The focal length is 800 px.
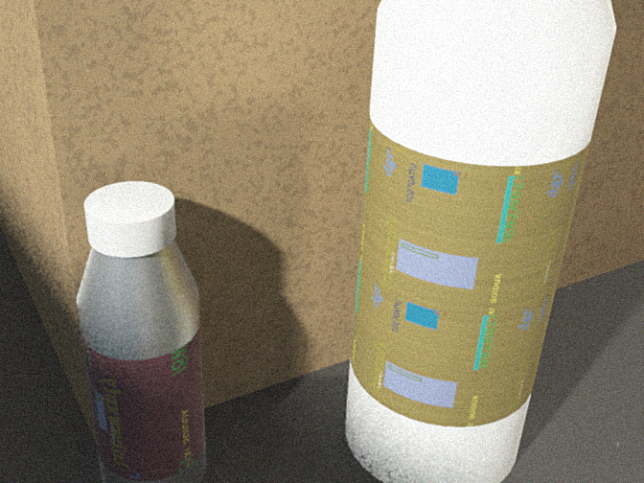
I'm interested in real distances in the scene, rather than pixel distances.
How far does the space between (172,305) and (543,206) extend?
129 mm

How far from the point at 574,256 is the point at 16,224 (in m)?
0.307

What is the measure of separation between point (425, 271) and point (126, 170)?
0.113 metres

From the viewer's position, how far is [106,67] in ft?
0.876

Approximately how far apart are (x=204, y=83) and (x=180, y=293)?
7.6cm

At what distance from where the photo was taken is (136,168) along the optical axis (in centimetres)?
29.0

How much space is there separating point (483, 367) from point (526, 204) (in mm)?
67

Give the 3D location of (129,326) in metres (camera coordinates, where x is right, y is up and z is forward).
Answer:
(-0.065, -0.029, 0.270)

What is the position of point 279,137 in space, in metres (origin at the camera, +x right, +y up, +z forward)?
(-0.017, 0.041, 0.316)

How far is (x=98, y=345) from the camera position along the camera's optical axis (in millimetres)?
277

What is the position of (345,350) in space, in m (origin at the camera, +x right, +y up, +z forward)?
(0.012, -0.054, 0.396)

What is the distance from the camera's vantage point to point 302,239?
1.139 feet

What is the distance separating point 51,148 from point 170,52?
53mm

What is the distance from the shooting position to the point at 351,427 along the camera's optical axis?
0.344m

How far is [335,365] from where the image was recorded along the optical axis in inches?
15.59

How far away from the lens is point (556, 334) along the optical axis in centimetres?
42.6

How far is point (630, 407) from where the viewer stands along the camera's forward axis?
0.380m

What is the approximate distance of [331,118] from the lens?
1.065ft
